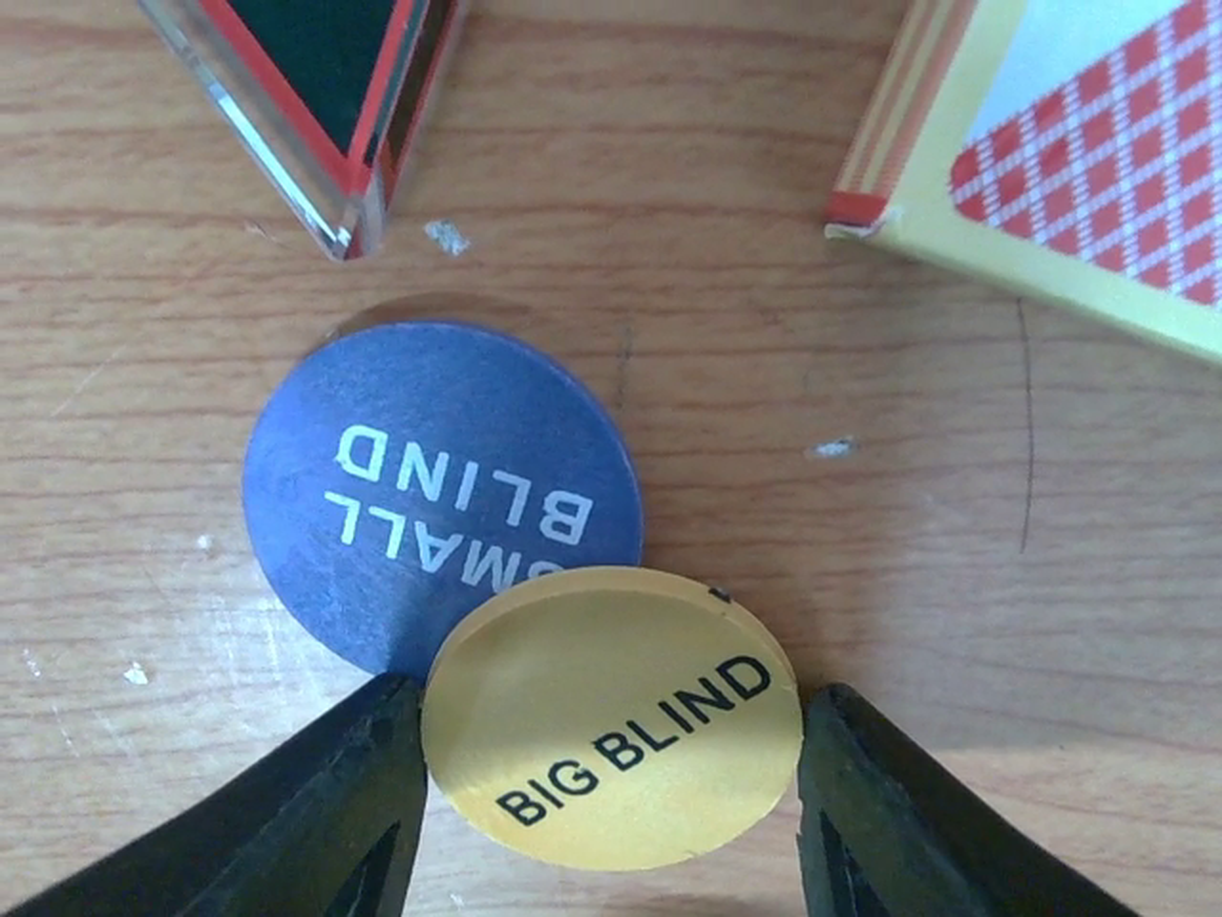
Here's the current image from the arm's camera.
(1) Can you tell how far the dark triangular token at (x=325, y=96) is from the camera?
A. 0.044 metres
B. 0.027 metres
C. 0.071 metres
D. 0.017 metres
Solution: C
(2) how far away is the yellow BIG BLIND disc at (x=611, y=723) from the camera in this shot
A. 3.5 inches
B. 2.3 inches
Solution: A
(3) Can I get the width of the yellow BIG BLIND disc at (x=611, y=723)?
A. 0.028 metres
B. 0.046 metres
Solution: B
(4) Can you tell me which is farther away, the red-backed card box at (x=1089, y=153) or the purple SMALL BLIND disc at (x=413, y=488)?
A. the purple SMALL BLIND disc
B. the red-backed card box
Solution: A
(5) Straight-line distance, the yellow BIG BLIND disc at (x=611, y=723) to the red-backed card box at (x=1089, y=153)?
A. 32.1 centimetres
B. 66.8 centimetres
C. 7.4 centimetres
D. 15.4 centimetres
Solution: C
